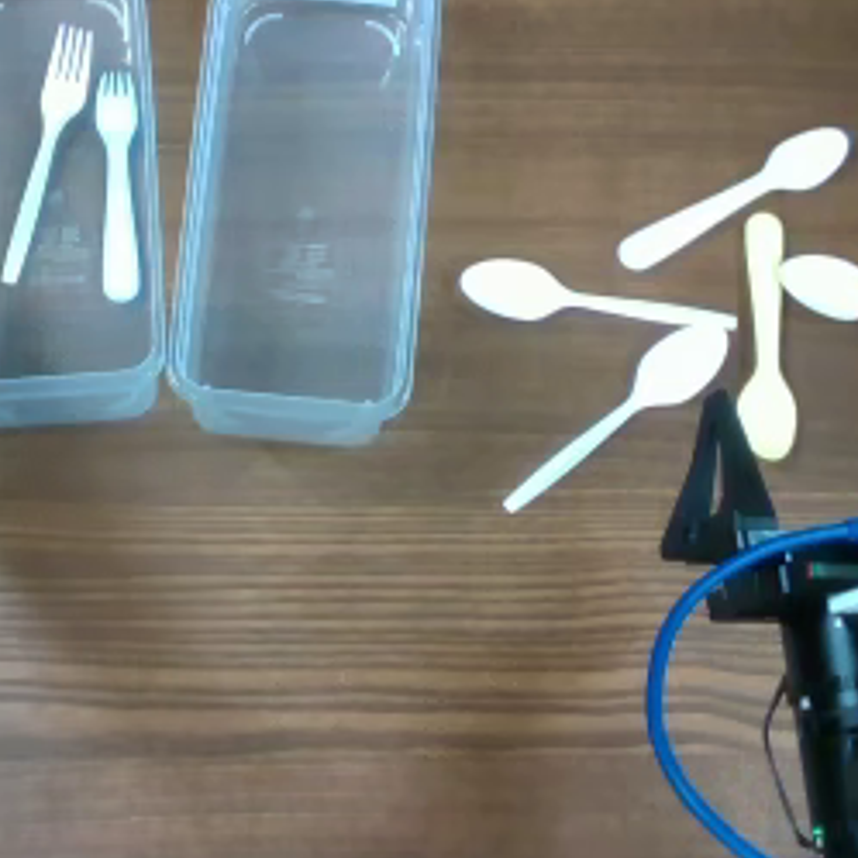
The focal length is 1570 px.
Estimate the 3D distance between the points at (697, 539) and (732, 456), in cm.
4.0
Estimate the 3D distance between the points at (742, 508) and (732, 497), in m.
0.007
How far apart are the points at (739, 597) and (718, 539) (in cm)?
3.6
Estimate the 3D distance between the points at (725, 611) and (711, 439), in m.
0.079
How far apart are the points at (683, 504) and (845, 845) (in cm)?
16.1
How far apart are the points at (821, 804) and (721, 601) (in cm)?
9.6
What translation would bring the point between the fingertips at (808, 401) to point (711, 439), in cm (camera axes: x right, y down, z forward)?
-5.0, 1.7, -1.6
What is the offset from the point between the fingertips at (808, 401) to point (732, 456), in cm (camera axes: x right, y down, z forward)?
-5.0, 2.4, -4.6
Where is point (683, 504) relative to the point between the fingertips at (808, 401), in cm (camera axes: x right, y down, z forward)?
-6.3, 4.7, -1.7
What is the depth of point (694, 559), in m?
0.700
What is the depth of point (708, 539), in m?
0.689
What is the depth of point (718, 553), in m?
0.689
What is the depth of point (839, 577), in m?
0.674
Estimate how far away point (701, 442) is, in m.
0.729
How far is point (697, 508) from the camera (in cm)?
72.5
